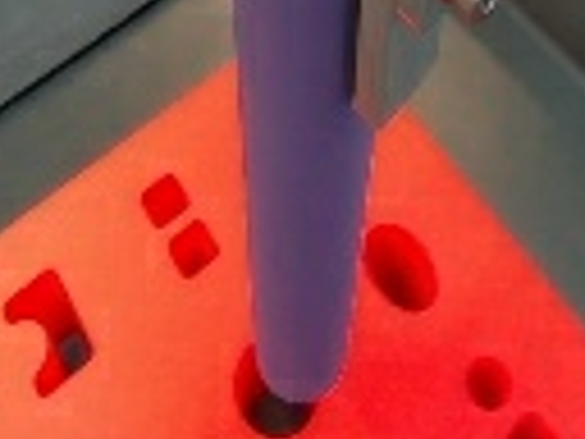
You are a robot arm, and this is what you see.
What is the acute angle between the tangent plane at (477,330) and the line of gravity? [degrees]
About 90°

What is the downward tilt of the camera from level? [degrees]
About 60°

